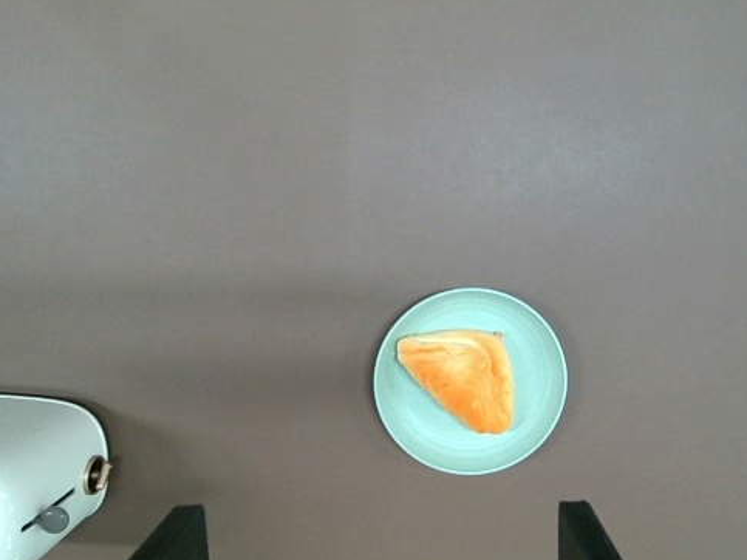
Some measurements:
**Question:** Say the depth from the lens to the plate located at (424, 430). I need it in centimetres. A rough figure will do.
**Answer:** 63 cm.

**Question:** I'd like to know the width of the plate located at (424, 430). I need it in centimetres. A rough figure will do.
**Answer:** 20 cm.

